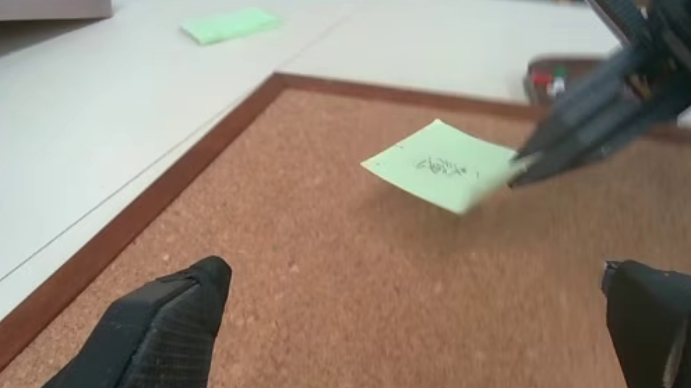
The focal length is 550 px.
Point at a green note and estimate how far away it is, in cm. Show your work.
Position in the image: (247, 21)
Endpoints: (189, 34), (275, 16)
Span in the image = sqrt((275 - 189)^2 + (34 - 16)^2) = 88 px
Real span: about 8.2 cm
Distance = focal length * real span / span in the image = 550 * 8.2 / 88 = 51.2 cm
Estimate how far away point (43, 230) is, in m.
0.273
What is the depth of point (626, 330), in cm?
8.6
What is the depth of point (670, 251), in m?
0.237
